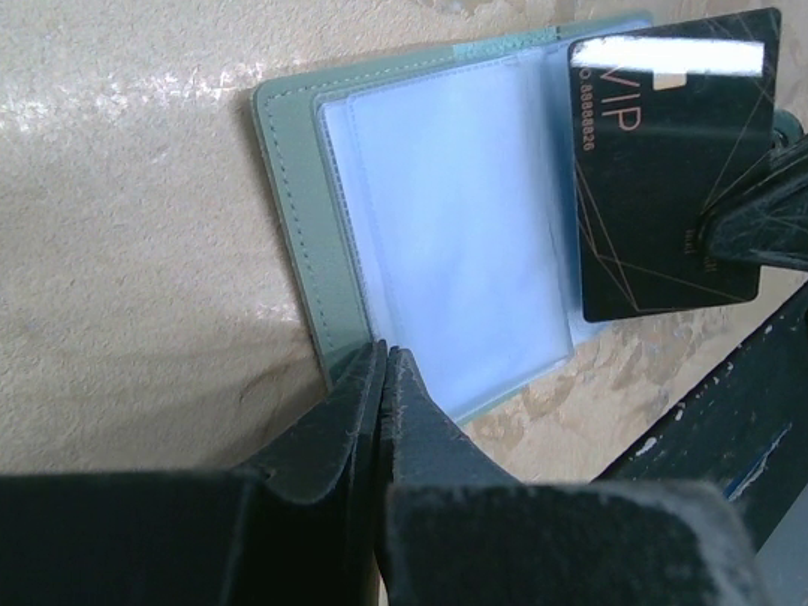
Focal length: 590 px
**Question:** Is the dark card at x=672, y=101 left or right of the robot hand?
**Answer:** Right

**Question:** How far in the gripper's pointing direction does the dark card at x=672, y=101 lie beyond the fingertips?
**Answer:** 57 millimetres

